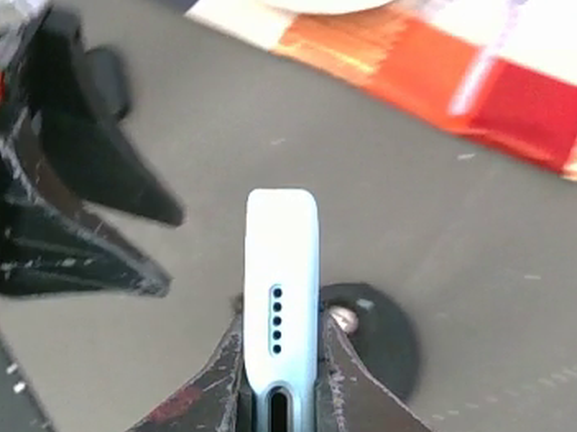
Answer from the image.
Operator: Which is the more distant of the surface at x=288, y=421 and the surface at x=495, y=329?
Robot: The surface at x=495, y=329.
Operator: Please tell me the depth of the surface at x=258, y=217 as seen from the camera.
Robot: 103 mm, roughly.
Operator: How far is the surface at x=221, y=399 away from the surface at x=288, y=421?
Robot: 13 mm
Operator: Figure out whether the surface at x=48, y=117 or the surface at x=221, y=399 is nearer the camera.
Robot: The nearer one is the surface at x=221, y=399.
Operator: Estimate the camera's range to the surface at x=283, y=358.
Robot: Roughly 100 mm from the viewpoint.
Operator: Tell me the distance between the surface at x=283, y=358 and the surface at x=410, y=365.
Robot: approx 411 mm
